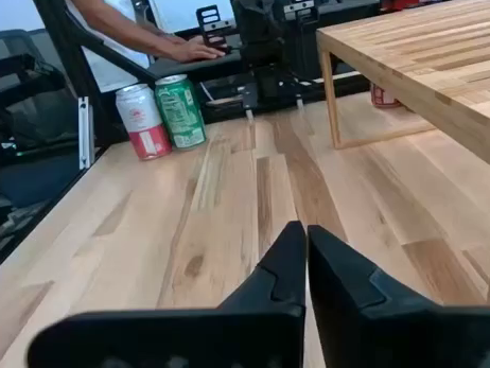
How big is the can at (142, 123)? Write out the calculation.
True size ≈ 12.6 cm
Endpoints: (130, 85), (154, 157)
Size in pixels = √((154 − 130)² + (157 − 85)²) = 76 px
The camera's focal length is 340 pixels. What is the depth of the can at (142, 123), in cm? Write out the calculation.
Depth = focal length × true size ÷ size in pixels = 340 × 12.6 ÷ 76 = 56.4 cm
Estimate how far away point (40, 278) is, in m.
0.37
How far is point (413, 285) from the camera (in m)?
0.28
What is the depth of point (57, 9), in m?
0.61
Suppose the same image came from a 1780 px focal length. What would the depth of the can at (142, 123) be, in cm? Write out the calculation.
Depth = focal length × true size ÷ size in pixels = 1780 × 12.6 ÷ 76 = 295.1 cm
